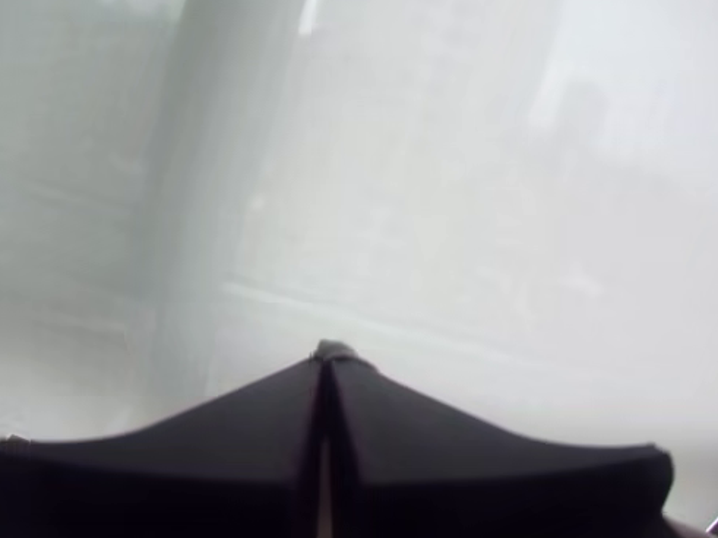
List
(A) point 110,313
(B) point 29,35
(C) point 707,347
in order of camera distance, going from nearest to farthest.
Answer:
(B) point 29,35 → (A) point 110,313 → (C) point 707,347

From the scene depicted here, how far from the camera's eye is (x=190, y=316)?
0.603 m

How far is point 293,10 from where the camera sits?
0.481 metres

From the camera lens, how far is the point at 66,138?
512 millimetres

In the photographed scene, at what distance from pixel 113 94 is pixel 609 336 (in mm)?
730

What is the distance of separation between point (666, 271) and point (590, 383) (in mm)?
203

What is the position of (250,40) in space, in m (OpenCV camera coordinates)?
(-0.113, -0.244, 0.490)

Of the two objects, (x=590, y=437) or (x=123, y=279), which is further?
(x=590, y=437)

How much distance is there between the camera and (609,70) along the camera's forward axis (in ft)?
1.713

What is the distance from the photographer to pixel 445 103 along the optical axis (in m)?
0.531

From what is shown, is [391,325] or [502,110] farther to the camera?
[391,325]

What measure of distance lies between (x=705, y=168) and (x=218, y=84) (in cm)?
65.0

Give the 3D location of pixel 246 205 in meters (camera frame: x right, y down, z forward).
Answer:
(-0.127, -0.072, 0.558)

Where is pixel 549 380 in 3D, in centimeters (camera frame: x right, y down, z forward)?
(27.8, 16.5, 68.9)

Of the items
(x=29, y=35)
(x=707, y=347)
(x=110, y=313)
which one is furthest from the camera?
(x=707, y=347)

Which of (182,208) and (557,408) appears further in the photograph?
(557,408)

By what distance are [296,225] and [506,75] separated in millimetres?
297

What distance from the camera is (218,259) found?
0.578 m

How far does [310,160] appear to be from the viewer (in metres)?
0.545

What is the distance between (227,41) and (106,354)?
434 mm

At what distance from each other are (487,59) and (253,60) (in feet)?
0.844

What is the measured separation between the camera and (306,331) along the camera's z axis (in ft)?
2.045

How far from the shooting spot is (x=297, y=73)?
50.8 cm
